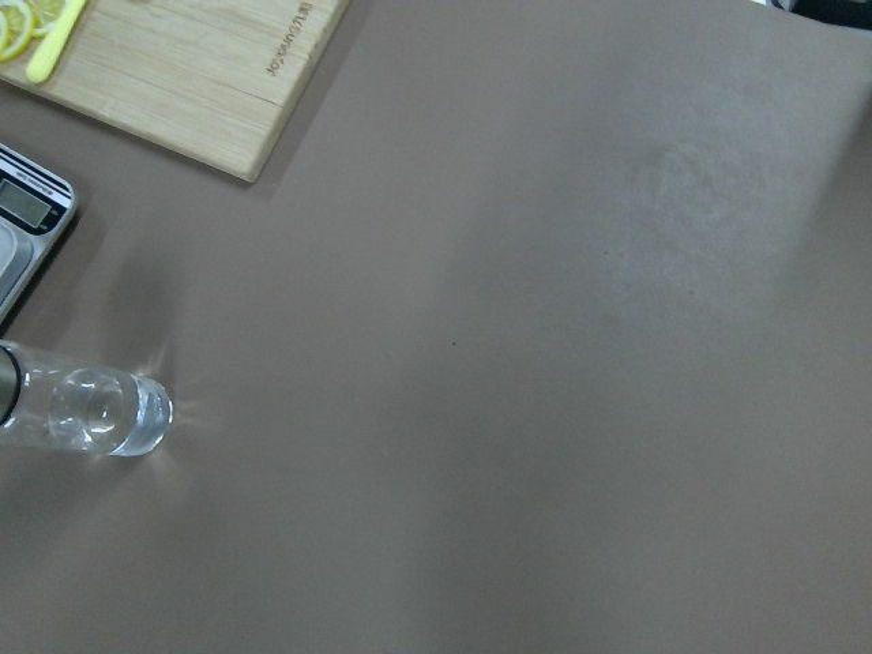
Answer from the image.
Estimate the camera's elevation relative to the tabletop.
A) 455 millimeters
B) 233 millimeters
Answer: A
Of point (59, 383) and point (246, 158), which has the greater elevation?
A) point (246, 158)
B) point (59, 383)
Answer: B
